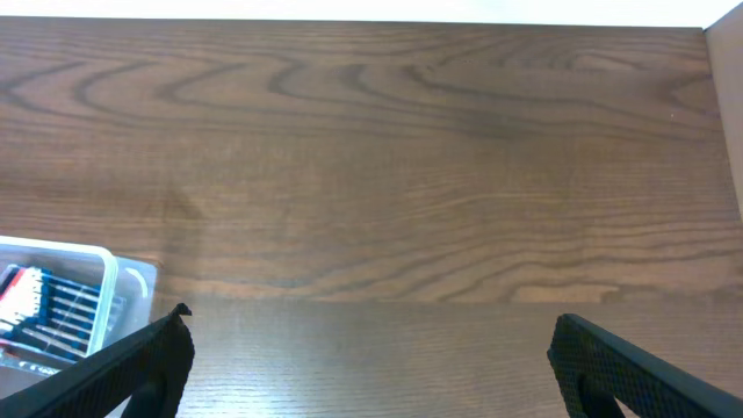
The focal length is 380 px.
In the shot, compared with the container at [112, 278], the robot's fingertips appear lower.
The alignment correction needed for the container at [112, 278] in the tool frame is 224 mm to the left and 119 mm down.
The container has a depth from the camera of 324 mm.
